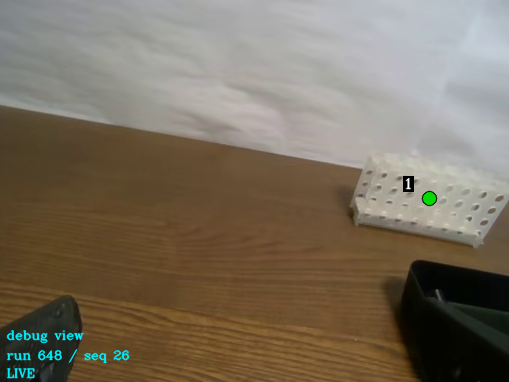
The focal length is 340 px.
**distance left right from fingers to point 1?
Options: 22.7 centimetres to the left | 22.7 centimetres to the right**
22.7 centimetres to the right

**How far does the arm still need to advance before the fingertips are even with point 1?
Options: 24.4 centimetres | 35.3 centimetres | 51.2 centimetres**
35.3 centimetres

